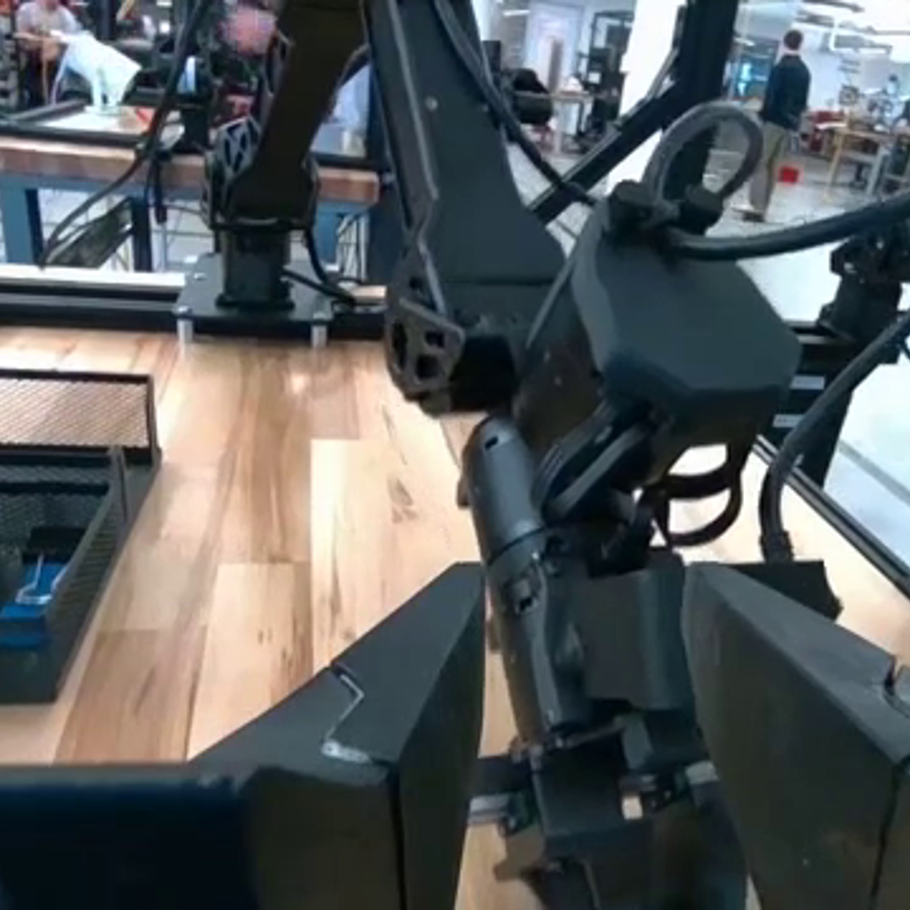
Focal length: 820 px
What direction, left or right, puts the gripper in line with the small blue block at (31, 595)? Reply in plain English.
Aligning the TCP with the small blue block at (31, 595) requires a shift to the left.
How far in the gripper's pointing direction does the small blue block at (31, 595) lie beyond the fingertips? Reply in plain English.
In the gripper's forward direction, the gap from the tips to the small blue block at (31, 595) measures 8.4 inches.
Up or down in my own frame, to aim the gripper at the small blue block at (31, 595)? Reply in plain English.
In the gripper's own frame, the vertical direction toward the small blue block at (31, 595) is down.
